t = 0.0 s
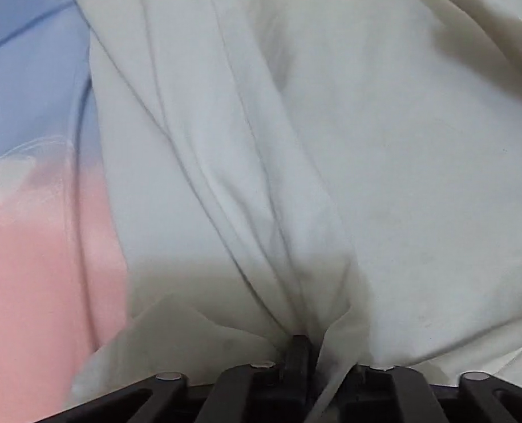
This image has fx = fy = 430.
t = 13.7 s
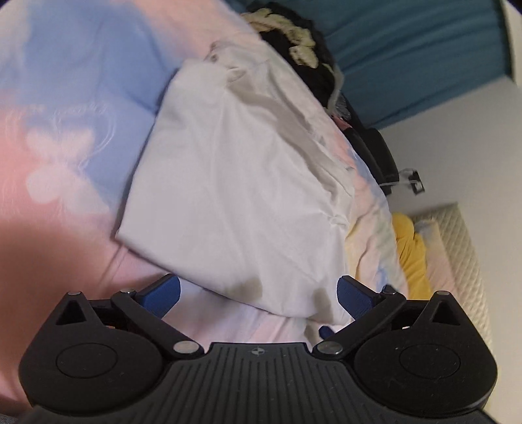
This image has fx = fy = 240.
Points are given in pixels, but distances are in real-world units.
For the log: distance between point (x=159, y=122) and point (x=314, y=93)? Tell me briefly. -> Around 116.8 cm.
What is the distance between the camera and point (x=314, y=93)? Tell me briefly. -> 113.0 cm.
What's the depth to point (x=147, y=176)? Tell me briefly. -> Maybe 15.9 cm.
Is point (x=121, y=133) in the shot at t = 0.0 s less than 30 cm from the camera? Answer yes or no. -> yes
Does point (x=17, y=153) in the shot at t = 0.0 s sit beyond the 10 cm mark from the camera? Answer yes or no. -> yes
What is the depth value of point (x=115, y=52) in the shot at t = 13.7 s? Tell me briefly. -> Close to 16.1 cm.
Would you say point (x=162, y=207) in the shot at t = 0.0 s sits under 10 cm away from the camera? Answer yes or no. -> no
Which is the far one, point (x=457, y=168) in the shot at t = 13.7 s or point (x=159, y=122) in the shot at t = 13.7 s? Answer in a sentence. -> Point (x=457, y=168) in the shot at t = 13.7 s is farther.
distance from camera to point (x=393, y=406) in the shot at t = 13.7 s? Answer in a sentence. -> It's 3.6 cm away.
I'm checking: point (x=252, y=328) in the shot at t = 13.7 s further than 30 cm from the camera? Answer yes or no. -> no
